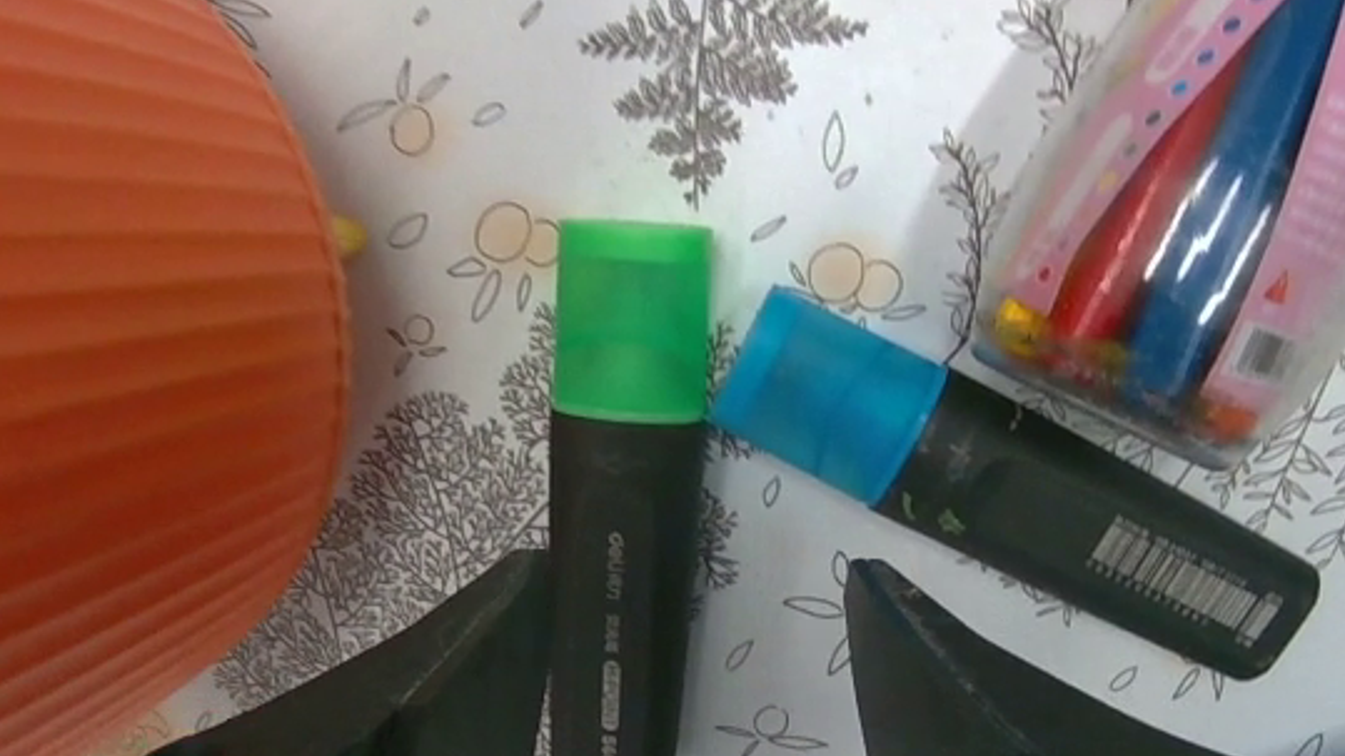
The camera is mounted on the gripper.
(1) Looking at this picture, how long is the blue-capped marker at (934,450) (meters)?
Solution: 0.104 metres
(2) In this picture, how far from the camera is the blue-capped marker at (934,450) (meters)?
Solution: 0.159 metres
(3) Looking at the picture, what's the actual width of the blue-capped marker at (934,450) (meters)?
Solution: 0.025 metres
